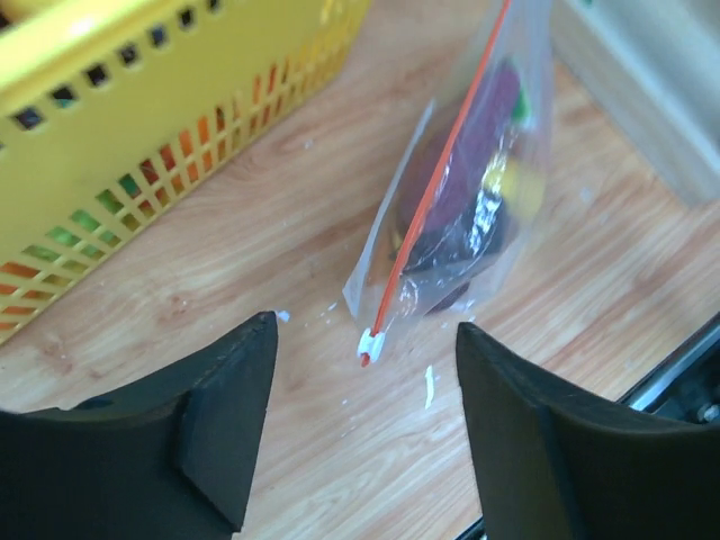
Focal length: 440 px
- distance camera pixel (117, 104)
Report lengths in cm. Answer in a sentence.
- The depth of pixel (117, 104) is 20.0 centimetres.
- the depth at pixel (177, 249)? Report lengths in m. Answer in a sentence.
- The distance between the lens and pixel (177, 249) is 0.359 metres.
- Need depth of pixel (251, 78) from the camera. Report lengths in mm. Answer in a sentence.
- The distance from the camera to pixel (251, 78) is 284 millimetres.
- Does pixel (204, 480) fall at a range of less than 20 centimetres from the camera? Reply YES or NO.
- YES
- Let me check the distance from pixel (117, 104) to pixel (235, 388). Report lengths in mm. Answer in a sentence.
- Measured in 3D, the distance from pixel (117, 104) to pixel (235, 388) is 164 millimetres.
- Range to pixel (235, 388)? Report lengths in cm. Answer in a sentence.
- The z-distance from the camera to pixel (235, 388) is 10.5 centimetres.
